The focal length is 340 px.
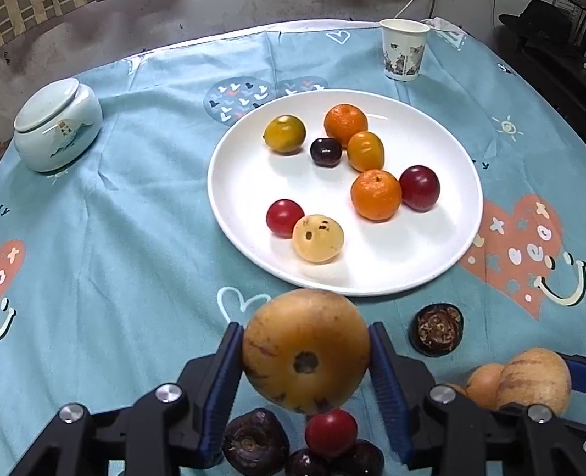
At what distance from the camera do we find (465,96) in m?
0.41

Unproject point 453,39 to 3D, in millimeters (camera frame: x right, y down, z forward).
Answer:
(302, -380, 509)

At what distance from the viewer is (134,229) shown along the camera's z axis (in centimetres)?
29.9

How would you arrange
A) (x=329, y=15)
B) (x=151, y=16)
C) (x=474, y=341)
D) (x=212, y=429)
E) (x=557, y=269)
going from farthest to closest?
(x=329, y=15)
(x=151, y=16)
(x=557, y=269)
(x=474, y=341)
(x=212, y=429)

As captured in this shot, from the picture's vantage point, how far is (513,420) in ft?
0.21

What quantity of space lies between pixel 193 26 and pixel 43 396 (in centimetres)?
104.8

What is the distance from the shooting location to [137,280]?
10.73 inches

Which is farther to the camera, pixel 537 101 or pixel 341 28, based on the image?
pixel 341 28

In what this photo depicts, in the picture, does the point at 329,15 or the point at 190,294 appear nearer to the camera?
the point at 190,294

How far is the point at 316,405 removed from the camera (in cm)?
10.3

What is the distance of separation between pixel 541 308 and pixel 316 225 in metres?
0.22

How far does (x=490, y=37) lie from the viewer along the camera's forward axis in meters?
1.01

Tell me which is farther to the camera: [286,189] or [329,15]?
[329,15]

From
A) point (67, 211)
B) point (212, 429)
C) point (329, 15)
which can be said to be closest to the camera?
point (212, 429)

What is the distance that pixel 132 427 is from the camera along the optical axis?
0.203 feet

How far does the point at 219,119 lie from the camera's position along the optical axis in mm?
392

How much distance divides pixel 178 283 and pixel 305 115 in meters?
0.23

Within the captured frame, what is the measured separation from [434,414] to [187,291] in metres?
0.23

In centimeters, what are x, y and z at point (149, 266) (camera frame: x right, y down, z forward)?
(-12.7, 2.5, 27.9)

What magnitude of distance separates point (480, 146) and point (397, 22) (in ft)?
0.72

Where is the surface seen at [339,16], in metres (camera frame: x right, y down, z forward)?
(0.149, -0.738, 0.943)

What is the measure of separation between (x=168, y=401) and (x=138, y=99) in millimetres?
470

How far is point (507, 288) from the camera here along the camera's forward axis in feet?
0.83
